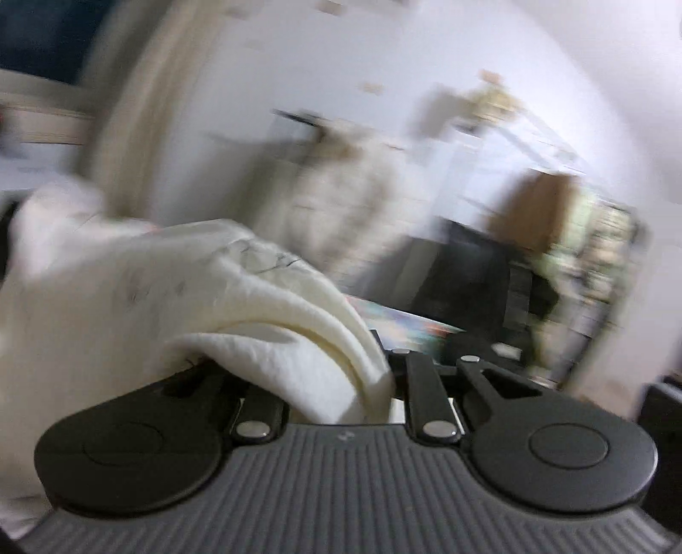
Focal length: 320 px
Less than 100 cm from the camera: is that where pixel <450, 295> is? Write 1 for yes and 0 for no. 0
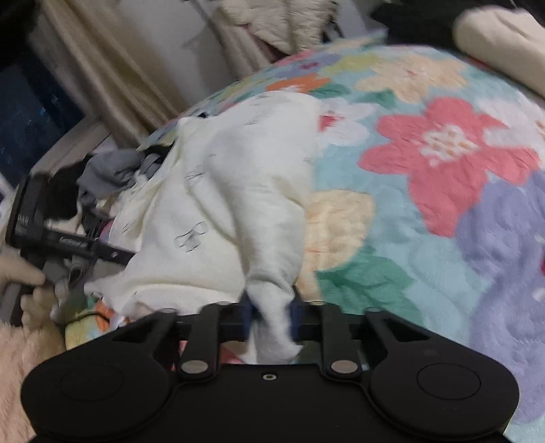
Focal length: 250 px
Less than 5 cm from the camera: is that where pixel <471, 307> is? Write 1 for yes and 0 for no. 0
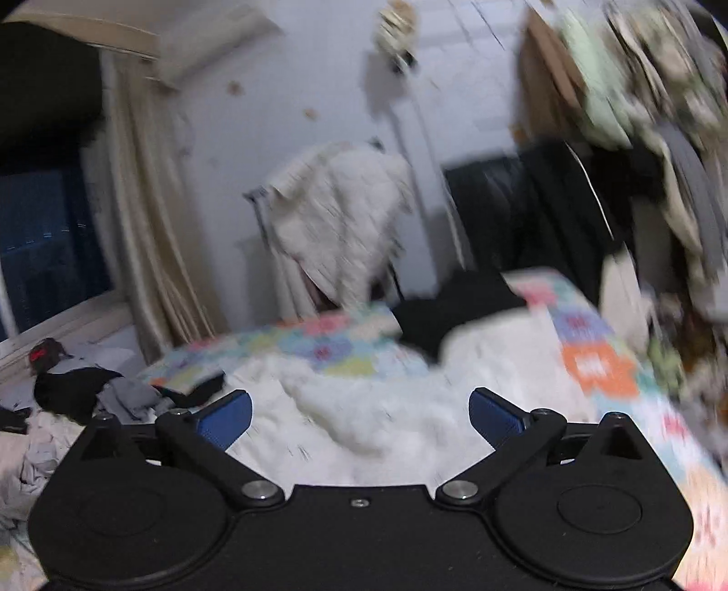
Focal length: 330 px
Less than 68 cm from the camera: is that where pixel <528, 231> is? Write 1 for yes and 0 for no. 0
